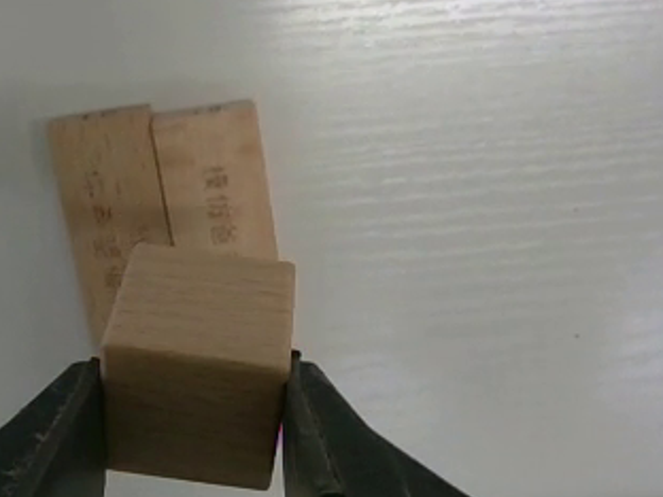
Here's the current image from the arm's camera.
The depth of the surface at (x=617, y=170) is 22.2 centimetres.
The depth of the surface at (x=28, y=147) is 20.1 centimetres.
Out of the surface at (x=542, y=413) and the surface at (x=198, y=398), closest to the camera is the surface at (x=198, y=398).
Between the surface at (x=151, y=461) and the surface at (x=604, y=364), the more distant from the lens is the surface at (x=604, y=364).
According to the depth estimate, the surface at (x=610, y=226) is 22.6 centimetres from the camera.
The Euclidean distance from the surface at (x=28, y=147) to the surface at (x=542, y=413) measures 15.7 centimetres.
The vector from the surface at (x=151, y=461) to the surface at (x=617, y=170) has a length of 14.3 centimetres.
